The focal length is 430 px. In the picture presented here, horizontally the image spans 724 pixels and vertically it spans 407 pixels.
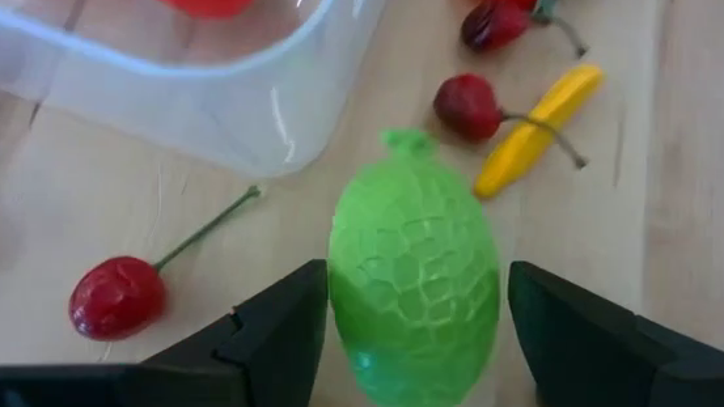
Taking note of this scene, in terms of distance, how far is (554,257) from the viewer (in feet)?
0.477

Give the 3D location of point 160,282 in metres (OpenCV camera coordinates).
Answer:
(-0.061, 0.024, 0.130)

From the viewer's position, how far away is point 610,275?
144mm

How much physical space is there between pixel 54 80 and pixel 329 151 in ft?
0.336

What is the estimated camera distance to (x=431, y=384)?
9.3 cm

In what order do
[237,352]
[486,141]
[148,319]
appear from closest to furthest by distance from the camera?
1. [237,352]
2. [148,319]
3. [486,141]

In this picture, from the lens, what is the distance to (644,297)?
14.2 cm

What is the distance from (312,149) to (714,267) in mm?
151

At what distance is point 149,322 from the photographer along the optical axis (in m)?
0.127

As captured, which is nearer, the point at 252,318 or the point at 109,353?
the point at 252,318

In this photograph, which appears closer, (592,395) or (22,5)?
(592,395)

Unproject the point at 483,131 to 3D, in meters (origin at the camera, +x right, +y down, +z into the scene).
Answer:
(0.042, -0.025, 0.145)

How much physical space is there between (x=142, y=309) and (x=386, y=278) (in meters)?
0.075

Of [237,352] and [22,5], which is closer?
[237,352]

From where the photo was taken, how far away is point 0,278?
139 millimetres

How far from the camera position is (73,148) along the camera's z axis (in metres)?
0.150

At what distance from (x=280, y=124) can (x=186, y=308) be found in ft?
0.228

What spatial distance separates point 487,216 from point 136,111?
130mm

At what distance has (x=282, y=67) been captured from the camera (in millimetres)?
160

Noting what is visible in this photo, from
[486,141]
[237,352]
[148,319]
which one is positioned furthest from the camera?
[486,141]

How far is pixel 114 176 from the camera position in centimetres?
14.8

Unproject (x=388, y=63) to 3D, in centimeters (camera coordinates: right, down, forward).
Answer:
(1.0, -5.4, 16.2)

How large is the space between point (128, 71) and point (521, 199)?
15.0 cm
